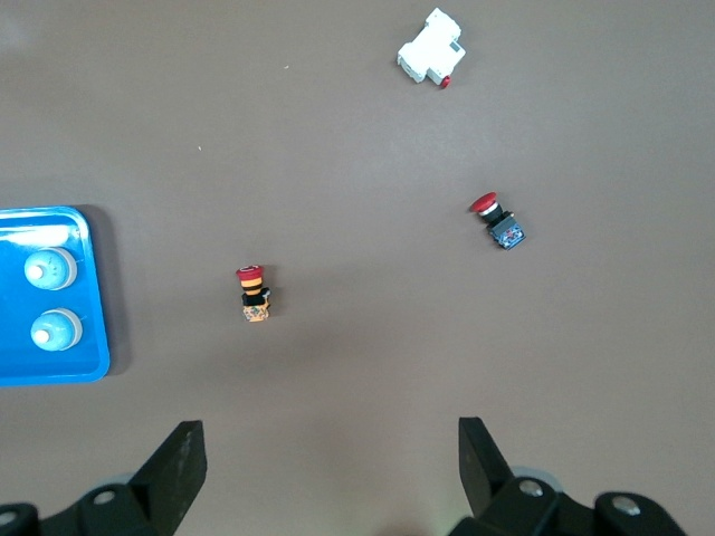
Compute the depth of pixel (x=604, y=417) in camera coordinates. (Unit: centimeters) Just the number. 65.8
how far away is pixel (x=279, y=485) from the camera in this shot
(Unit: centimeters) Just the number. 69.5
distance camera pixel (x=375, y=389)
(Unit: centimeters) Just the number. 66.3
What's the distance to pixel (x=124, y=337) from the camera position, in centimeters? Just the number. 66.1
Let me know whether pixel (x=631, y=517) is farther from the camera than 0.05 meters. yes
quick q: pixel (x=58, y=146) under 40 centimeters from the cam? no
